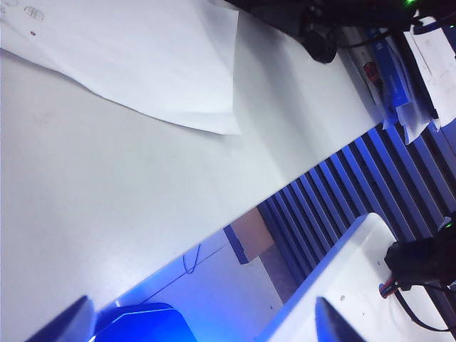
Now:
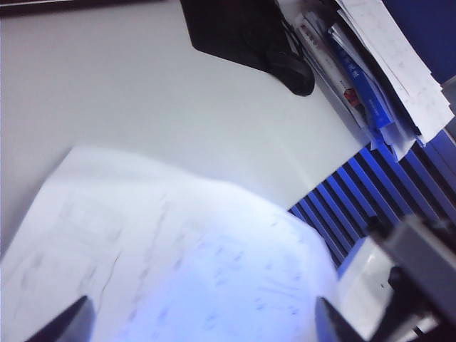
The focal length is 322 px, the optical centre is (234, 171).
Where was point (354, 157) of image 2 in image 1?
[361, 137]
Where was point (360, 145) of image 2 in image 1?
[373, 123]
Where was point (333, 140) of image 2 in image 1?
[347, 114]
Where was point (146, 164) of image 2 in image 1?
[157, 111]
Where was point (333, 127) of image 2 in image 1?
[349, 101]
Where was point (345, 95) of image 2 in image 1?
[364, 69]
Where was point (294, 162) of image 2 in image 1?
[307, 131]
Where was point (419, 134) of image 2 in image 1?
[436, 117]
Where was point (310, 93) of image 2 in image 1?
[330, 61]
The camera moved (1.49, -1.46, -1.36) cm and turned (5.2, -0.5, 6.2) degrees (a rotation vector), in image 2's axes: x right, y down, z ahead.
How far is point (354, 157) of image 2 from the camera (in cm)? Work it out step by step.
In image 1: (361, 137)
Lens distortion: small
Corrected for the turn = (361, 137) rotated by (-5.2, 0.5, -6.2) degrees = (360, 153)
Shift in x = 360 - 354 = 6 px, too small to triangulate
Depth ≈ 100.3 cm
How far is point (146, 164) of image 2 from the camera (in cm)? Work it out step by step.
In image 1: (157, 111)
Lens distortion: small
Corrected for the turn = (157, 111) rotated by (-5.2, 0.5, -6.2) degrees = (156, 149)
Shift in y = 149 - 164 = -15 px
Pixels from centre = 149 - 171 = -22 px
Depth = (focal length × move down - pixels from centre × move ahead) / shift = (322 × (-1.46) - (-22) × (-1.36)) / (-15) = (-470.12 - 29.92) / (-15) = -500.04 / (-15) = 33.3 cm
